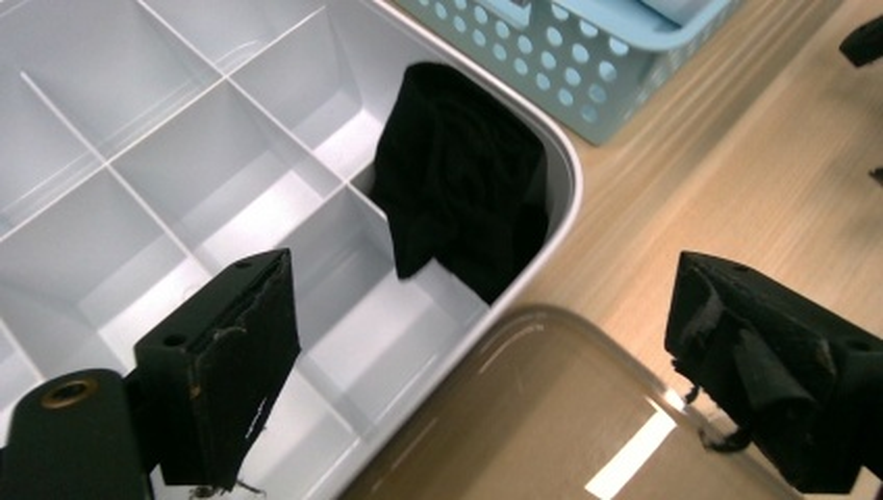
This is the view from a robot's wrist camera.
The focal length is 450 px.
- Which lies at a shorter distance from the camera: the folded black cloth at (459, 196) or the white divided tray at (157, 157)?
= folded black cloth
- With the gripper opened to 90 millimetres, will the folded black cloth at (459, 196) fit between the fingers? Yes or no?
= Yes
